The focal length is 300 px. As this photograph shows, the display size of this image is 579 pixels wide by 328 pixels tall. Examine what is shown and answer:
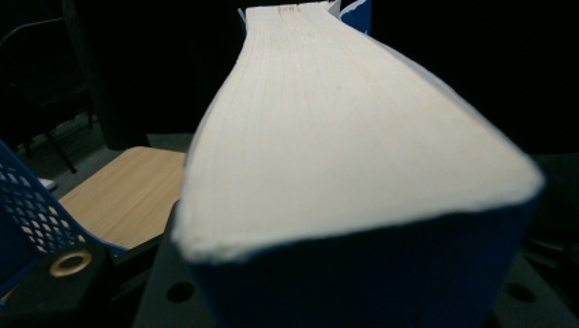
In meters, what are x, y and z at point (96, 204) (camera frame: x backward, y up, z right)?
(-0.495, -0.067, -0.325)

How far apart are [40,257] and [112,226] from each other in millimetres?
91

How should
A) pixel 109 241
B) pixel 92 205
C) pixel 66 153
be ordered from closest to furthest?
pixel 109 241, pixel 92 205, pixel 66 153

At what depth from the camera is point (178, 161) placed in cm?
58.8

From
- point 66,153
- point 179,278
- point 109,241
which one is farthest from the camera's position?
point 66,153

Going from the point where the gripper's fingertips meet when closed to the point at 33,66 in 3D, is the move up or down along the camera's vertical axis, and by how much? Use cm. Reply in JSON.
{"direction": "up", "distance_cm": 54.0}

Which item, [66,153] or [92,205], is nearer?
[92,205]

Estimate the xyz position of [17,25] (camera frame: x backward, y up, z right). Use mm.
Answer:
(-1833, 863, -1691)

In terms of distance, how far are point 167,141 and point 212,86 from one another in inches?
19.19

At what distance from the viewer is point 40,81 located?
5.479ft

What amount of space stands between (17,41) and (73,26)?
19.30 inches

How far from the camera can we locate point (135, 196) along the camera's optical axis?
0.507m

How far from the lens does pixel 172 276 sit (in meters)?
0.061

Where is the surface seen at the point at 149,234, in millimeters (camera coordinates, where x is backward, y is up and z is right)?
(-434, -103, -206)

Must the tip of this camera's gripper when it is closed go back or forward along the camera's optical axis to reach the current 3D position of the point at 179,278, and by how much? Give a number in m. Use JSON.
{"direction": "back", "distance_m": 0.047}

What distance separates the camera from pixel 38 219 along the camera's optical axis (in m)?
0.333

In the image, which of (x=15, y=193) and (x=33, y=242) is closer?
(x=15, y=193)

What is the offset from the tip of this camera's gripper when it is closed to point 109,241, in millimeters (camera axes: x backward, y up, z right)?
(-320, -116, -265)

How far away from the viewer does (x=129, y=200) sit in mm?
499

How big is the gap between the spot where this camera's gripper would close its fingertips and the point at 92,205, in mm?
514

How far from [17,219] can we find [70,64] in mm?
1870

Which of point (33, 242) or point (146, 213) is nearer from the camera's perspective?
point (33, 242)

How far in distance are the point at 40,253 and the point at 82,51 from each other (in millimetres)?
1157

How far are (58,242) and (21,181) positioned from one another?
3.67 inches

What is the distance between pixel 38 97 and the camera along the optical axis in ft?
5.298

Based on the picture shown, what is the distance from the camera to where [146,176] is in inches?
21.65

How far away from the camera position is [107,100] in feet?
4.438
